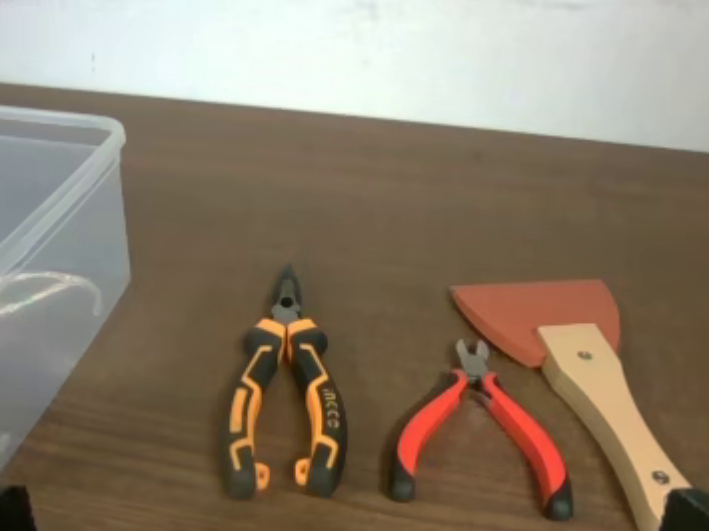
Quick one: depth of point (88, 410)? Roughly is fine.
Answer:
12 in
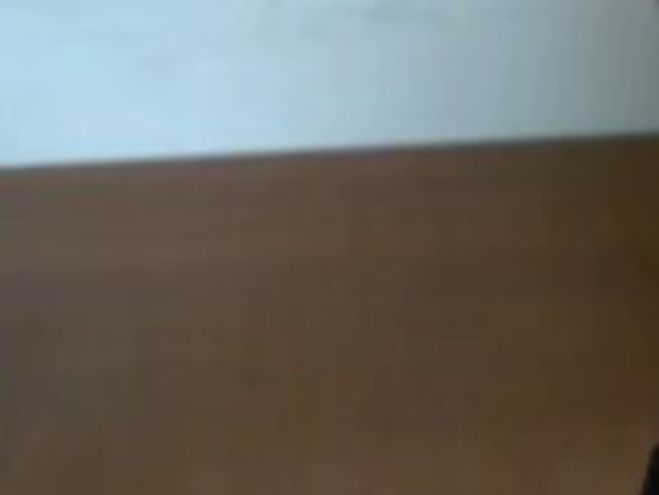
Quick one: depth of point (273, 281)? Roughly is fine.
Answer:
26 in
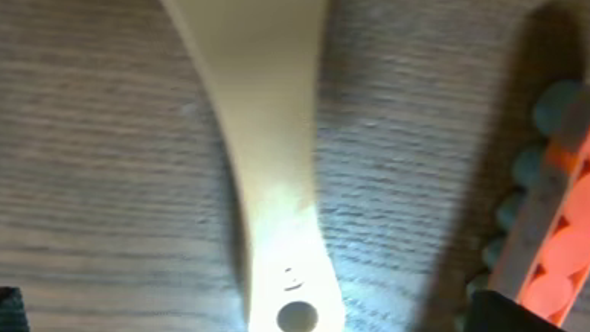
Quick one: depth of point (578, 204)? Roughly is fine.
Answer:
5 in
